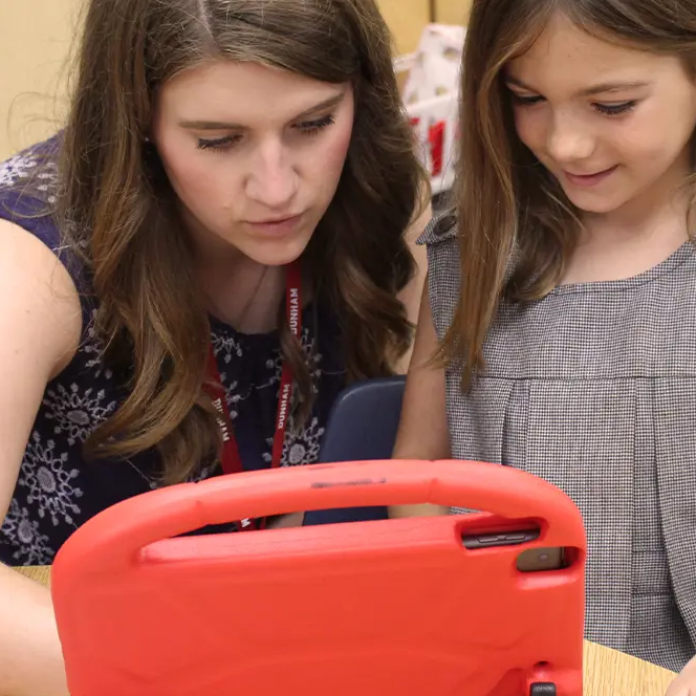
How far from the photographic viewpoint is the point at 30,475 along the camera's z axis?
1328 mm

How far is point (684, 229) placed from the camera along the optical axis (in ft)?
3.82

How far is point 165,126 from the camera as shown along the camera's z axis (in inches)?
43.7

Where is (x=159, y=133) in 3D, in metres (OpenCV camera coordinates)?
(-0.16, -0.18, 1.13)

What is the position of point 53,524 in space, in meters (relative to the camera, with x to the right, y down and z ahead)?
(-0.29, 0.18, 1.34)

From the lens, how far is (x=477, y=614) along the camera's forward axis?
2.19 feet

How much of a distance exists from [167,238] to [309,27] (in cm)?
26

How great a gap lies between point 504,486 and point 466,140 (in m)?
0.59

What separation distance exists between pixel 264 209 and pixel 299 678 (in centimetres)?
50

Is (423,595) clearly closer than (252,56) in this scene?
Yes

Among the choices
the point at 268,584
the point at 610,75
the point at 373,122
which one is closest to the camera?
the point at 268,584

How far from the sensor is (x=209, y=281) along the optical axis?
1314mm

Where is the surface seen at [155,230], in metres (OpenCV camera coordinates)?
(-0.17, -0.11, 1.20)

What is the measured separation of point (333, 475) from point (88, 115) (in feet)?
2.18

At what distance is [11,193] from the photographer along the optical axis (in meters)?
1.20

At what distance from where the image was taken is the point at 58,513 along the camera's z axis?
1329 millimetres

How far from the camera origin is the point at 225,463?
1290 millimetres

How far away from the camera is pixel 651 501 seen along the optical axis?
1.15 m

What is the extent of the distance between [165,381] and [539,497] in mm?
655

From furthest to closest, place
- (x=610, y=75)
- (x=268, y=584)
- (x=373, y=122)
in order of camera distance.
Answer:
(x=373, y=122), (x=610, y=75), (x=268, y=584)

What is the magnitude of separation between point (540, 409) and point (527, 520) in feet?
1.81

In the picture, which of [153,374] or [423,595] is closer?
[423,595]
